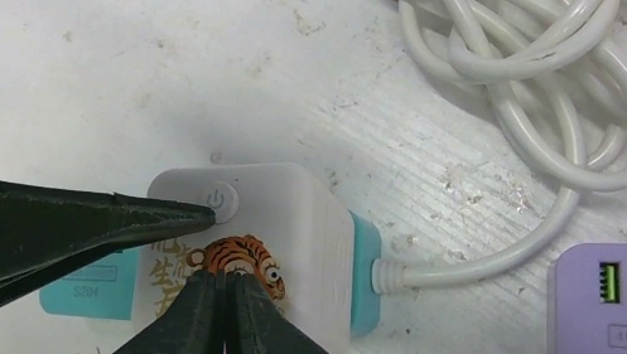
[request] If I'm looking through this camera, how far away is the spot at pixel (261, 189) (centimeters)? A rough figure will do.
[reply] Looks like 16 centimeters.
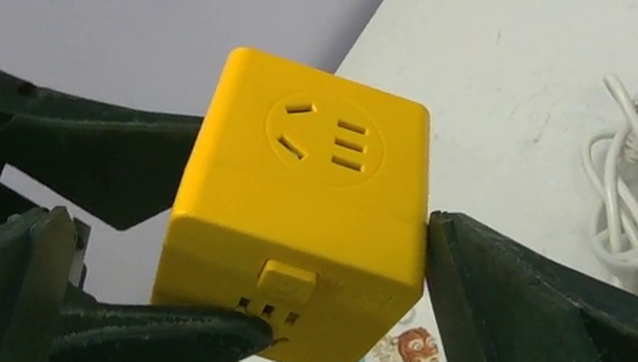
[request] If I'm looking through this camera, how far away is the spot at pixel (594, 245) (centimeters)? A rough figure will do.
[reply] Looks like 41 centimeters.
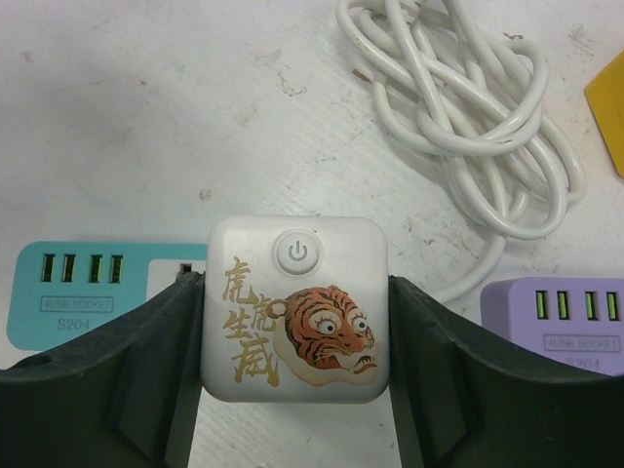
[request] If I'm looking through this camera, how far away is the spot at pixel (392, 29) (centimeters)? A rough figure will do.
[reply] Looks like 21 centimeters.
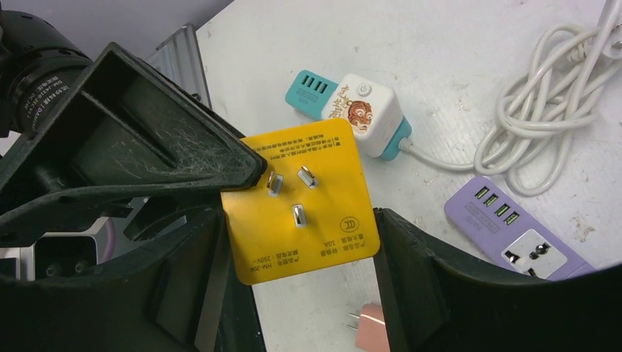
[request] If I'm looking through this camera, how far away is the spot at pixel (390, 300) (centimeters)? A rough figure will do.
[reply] Looks like 11 centimeters.
